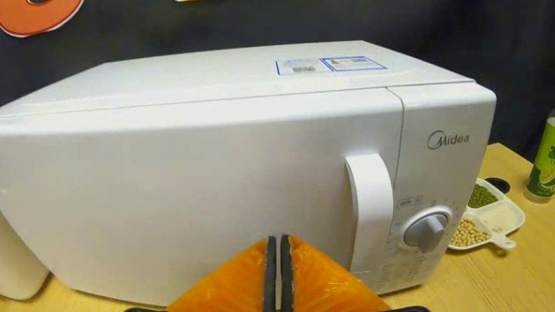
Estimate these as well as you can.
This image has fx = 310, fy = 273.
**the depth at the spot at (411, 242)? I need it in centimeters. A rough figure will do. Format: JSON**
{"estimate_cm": 20}

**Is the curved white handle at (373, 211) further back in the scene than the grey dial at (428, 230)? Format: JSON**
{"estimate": false}

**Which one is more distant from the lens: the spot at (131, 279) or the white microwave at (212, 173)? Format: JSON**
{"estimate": "spot at (131, 279)"}

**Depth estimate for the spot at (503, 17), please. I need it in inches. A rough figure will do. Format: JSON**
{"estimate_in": 19}

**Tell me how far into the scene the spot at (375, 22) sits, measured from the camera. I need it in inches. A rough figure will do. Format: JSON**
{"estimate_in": 19}

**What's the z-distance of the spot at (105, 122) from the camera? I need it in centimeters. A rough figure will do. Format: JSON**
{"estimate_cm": 14}

